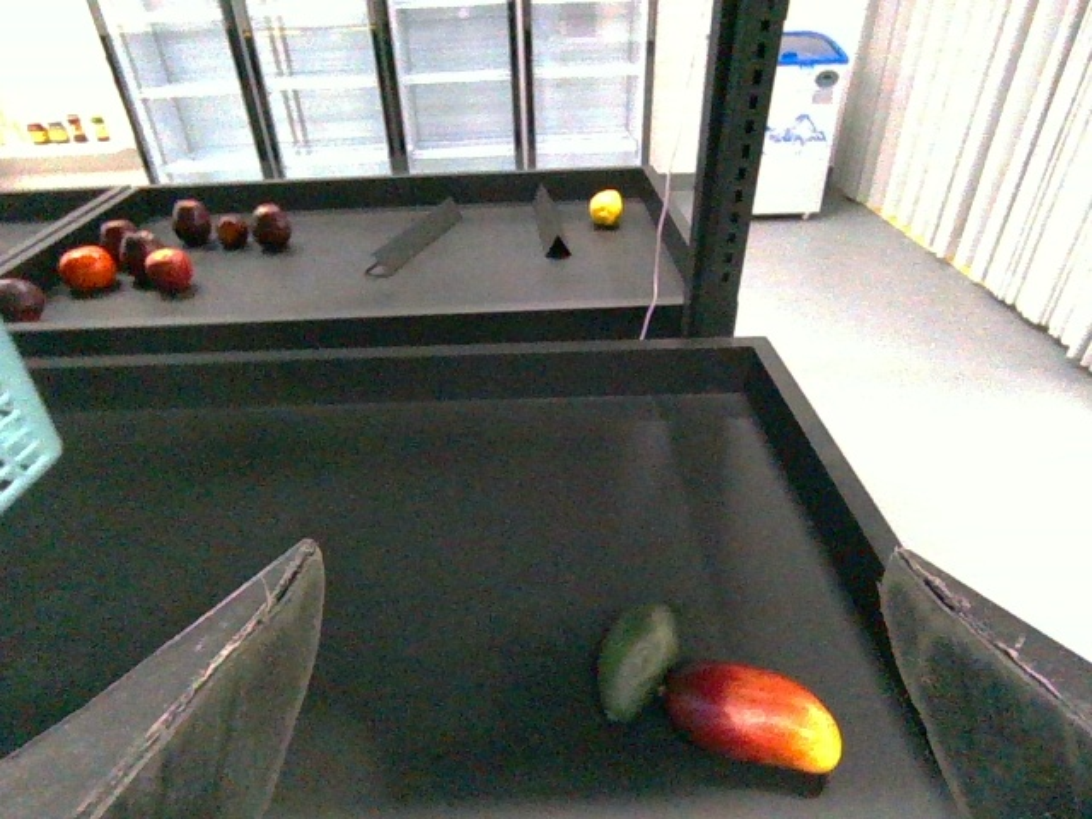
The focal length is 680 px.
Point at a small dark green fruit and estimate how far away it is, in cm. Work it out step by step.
Location: (635, 659)
Endpoints: (638, 606), (638, 715)
Size in the image = 715 − 606 = 109 px
Physical size ≈ 8.2 cm
Depth = focal length × physical size ÷ size in the image = 680 × 8.2 ÷ 109 = 51.2 cm
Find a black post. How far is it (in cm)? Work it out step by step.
Location: (726, 171)
Endpoints: (698, 163), (758, 171)
Size in the image = √((758 − 698)² + (171 − 163)²) = 61 px
Physical size ≈ 7.0 cm
Depth = focal length × physical size ÷ size in the image = 680 × 7.0 ÷ 61 = 78.0 cm
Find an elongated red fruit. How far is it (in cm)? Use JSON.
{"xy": [755, 714], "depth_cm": 46.0}
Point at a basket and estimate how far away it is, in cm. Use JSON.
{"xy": [21, 429], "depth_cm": 42.8}
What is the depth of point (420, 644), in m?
0.574
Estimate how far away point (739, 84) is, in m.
0.724
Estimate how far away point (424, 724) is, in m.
0.513
